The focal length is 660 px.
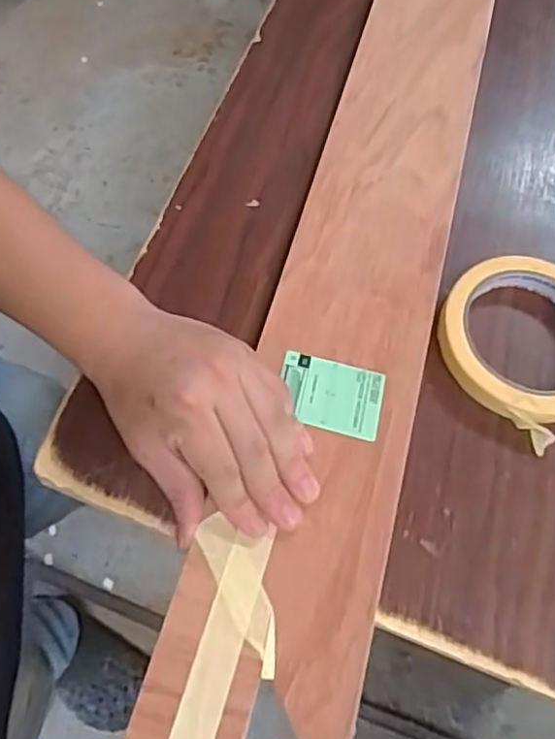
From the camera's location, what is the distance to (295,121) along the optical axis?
1.552ft

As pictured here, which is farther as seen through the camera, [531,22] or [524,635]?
[531,22]

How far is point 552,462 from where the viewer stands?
41.0 centimetres

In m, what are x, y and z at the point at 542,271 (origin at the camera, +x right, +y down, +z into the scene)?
(0.169, -0.066, 0.423)

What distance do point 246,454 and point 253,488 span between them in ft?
0.059

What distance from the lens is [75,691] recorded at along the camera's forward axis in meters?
1.172

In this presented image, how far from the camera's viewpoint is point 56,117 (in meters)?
1.639

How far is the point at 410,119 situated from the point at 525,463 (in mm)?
240

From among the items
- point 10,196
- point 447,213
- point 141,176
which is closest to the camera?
point 10,196

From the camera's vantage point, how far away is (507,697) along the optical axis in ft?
4.082

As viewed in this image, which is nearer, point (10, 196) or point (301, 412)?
point (10, 196)

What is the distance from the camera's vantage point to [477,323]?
17.43 inches

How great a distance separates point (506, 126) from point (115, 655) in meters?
1.044

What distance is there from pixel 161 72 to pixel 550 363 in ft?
5.132

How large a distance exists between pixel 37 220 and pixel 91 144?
1369 mm

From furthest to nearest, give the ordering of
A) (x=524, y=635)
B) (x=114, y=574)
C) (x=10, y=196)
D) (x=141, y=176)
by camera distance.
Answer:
(x=141, y=176) > (x=114, y=574) > (x=524, y=635) > (x=10, y=196)

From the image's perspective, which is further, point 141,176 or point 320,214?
point 141,176

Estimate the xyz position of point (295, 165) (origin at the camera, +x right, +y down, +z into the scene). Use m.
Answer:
(0.013, -0.148, 0.455)

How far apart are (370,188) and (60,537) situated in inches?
41.29

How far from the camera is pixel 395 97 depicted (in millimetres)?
465

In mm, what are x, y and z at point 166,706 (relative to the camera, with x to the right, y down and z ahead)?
(-53, 149, 352)

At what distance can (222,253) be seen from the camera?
45.1 cm

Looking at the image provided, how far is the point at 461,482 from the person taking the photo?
407mm
